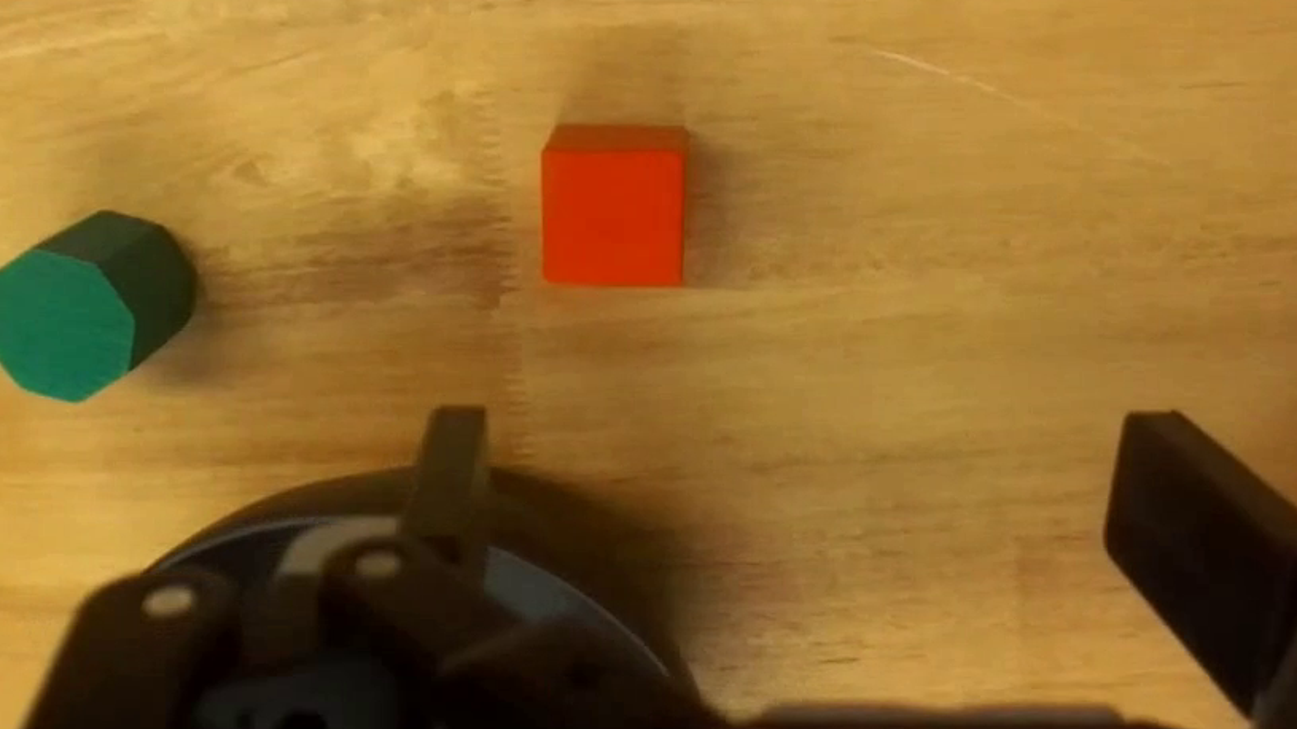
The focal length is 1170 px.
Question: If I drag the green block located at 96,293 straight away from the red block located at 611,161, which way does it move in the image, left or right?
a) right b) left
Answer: b)

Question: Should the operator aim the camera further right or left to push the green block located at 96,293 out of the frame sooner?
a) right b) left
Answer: a)

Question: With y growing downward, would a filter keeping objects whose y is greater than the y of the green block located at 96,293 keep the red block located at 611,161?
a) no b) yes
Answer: a)

